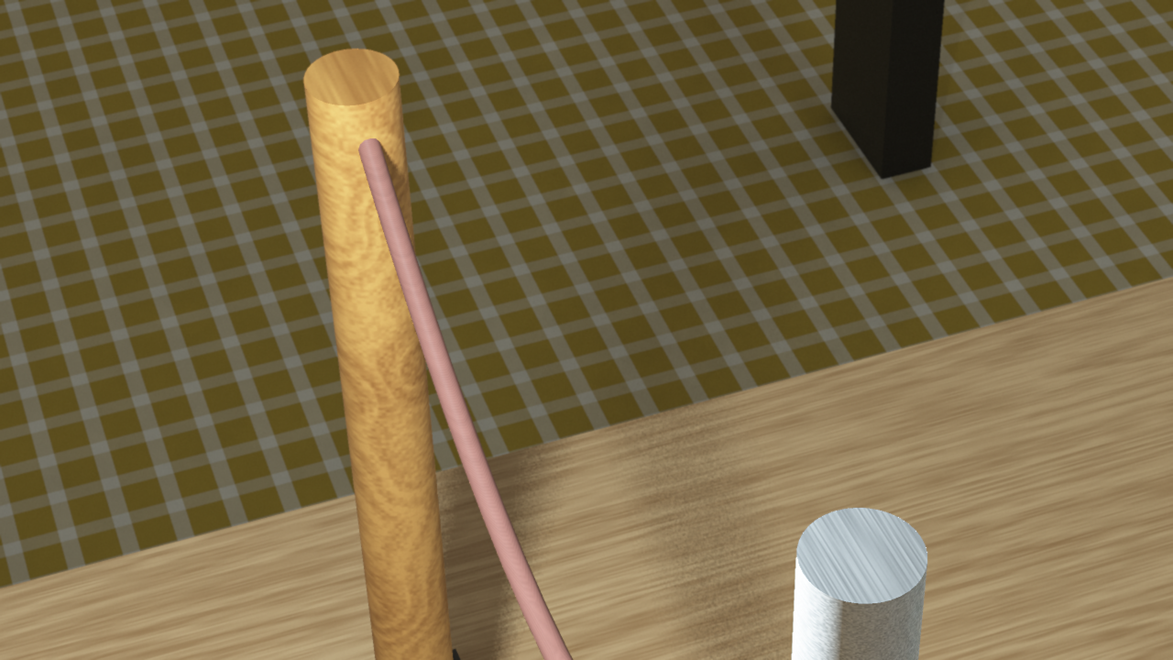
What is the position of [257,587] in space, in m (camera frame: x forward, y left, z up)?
(0.864, 0.111, -0.087)

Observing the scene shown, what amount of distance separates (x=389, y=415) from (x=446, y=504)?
239 millimetres

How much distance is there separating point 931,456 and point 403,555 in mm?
272

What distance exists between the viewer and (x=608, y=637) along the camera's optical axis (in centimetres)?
84.3

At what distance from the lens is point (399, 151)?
60.5 centimetres

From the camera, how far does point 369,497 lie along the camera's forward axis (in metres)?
0.677

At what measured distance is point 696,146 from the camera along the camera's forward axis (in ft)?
7.274

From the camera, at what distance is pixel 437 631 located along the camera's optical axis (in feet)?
2.350

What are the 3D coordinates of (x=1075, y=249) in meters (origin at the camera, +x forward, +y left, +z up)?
(2.102, -0.401, 0.066)

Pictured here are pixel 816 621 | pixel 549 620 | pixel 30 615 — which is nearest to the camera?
pixel 816 621

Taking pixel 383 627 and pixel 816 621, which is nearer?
pixel 816 621

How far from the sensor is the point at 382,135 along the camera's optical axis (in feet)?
1.959

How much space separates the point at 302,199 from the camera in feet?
7.142

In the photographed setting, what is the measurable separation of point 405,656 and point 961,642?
0.211 meters

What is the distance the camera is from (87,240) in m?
2.144

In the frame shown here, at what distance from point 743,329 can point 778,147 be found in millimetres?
237

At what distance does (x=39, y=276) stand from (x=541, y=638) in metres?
1.628

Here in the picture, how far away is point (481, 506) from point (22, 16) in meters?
1.915

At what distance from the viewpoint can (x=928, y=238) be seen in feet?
6.947

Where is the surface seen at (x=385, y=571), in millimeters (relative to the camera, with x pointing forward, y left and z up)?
(695, 55, -65)

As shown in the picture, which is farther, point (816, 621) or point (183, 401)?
point (183, 401)

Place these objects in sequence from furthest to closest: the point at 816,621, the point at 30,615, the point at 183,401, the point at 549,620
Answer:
the point at 183,401, the point at 30,615, the point at 549,620, the point at 816,621

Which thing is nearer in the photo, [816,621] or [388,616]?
[816,621]
